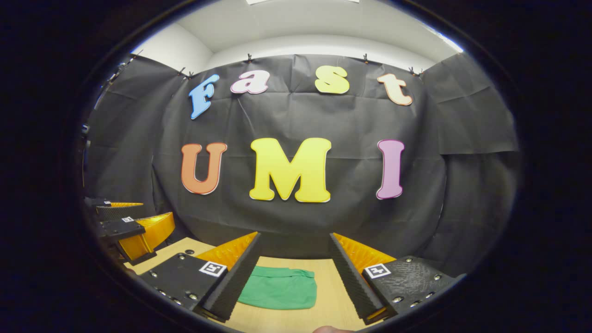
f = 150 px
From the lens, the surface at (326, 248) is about 60.1 centimetres away.
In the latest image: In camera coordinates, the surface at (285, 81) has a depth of 69.2 centimetres.
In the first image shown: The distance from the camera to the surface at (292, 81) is 68.7 centimetres.
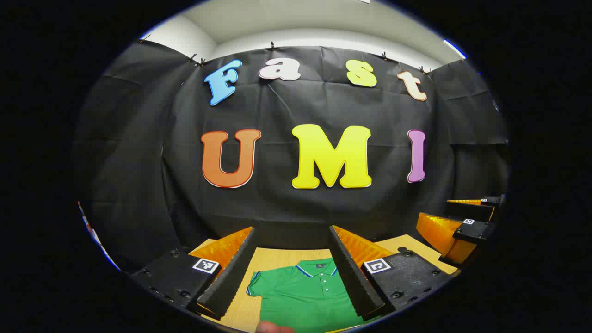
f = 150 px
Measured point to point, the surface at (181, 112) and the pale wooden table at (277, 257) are 91.0 centimetres apart.
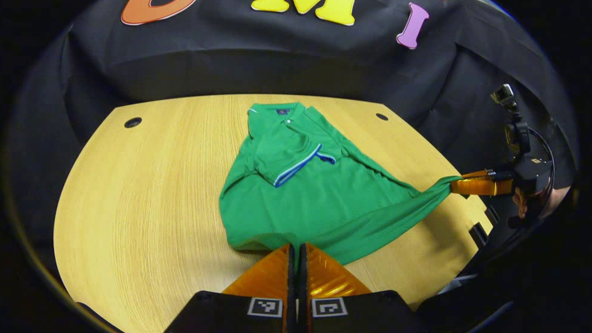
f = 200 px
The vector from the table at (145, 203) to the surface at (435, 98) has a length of 126.3 centimetres.
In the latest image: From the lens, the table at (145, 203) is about 22.9 centimetres away.
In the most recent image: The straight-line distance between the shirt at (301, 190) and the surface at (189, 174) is 19.4 centimetres.
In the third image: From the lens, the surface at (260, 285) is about 8.3 centimetres away.
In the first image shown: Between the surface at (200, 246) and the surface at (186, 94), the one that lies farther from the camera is the surface at (186, 94).
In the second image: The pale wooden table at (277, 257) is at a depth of 50.9 centimetres.
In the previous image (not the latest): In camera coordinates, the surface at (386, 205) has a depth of 56.8 centimetres.
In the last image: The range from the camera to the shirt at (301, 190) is 30.8 centimetres.
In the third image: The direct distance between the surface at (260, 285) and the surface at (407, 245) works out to 27.9 centimetres.
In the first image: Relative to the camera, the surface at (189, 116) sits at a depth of 68.1 centimetres.
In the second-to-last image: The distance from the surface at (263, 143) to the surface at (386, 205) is 63.1 centimetres.
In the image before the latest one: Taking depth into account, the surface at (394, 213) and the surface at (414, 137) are 43.1 centimetres apart.
